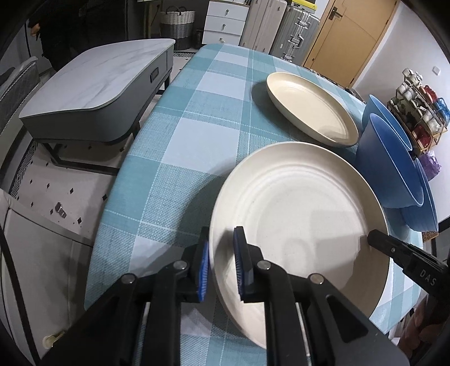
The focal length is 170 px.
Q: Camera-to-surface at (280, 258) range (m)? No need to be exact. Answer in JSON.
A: {"answer_m": 0.13}
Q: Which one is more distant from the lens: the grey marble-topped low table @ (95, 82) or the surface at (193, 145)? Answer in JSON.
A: {"answer": "grey marble-topped low table @ (95, 82)"}
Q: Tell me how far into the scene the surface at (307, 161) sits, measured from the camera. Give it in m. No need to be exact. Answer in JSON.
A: {"answer_m": 0.17}
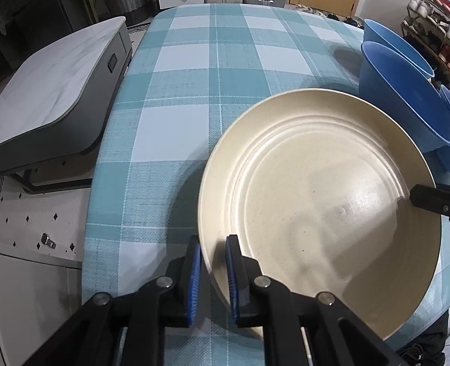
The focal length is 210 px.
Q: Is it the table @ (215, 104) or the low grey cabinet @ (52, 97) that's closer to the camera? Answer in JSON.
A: {"answer": "table"}
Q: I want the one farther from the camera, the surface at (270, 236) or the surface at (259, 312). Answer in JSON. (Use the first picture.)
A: {"answer": "surface at (270, 236)"}
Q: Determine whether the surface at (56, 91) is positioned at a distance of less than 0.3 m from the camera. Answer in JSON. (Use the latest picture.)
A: {"answer": false}
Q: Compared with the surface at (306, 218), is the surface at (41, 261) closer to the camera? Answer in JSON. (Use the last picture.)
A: {"answer": false}
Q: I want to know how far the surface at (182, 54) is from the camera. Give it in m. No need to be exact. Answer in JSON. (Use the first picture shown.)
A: {"answer_m": 1.19}
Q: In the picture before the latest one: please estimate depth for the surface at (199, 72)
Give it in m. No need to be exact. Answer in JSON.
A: {"answer_m": 0.26}
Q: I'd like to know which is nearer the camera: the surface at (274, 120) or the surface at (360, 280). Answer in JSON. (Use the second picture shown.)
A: {"answer": "surface at (360, 280)"}
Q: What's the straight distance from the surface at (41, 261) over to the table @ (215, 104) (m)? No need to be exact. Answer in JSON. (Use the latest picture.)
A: {"answer_m": 0.32}
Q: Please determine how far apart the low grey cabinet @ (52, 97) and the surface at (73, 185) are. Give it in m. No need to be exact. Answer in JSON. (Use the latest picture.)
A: {"answer_m": 0.36}
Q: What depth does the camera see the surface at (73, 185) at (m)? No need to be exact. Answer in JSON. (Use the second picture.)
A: {"answer_m": 0.62}
